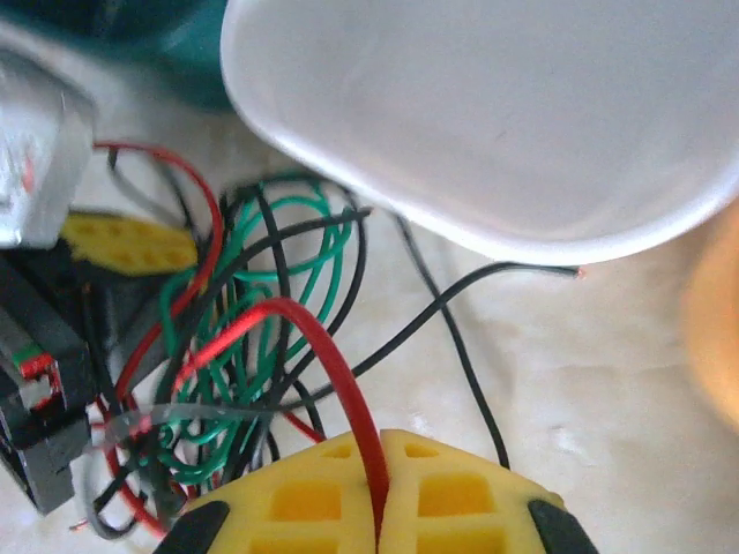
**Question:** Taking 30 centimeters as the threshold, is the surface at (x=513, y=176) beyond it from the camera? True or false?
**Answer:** False.

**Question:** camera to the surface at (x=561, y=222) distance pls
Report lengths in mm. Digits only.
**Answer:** 171

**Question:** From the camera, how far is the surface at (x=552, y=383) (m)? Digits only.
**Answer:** 0.163

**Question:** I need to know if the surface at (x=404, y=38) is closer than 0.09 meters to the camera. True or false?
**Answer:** False.

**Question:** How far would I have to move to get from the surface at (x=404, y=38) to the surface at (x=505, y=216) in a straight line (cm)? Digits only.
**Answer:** 9.3

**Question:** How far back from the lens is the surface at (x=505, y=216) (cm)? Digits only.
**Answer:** 17.8

